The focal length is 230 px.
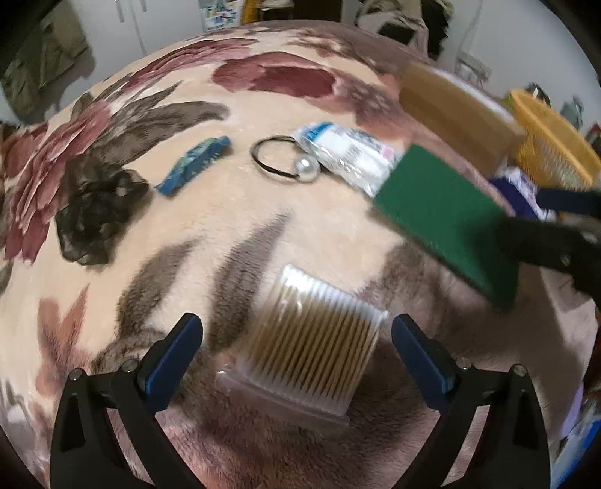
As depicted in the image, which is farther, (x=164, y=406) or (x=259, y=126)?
(x=259, y=126)

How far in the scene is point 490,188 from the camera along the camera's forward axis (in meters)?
0.190

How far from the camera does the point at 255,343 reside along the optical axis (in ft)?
0.391

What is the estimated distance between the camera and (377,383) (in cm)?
12.6

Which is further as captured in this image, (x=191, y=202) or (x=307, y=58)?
(x=307, y=58)

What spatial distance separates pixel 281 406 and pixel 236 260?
10.1 centimetres

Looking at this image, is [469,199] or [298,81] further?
[298,81]

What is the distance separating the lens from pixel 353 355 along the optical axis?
12.4 cm

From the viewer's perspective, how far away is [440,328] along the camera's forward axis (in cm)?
13.6

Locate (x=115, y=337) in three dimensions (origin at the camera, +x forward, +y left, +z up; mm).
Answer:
(122, 138, -64)

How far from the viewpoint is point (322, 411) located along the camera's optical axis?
11.5cm

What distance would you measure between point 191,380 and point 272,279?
88 mm

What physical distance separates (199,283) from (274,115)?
188mm

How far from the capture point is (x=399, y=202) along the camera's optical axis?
15.7cm

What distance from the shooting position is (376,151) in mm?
179

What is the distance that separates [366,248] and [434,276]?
0.058m

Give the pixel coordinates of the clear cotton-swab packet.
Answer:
[310,352]

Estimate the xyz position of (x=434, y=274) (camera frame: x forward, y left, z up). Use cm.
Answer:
(15.2, -10.1, -1.7)
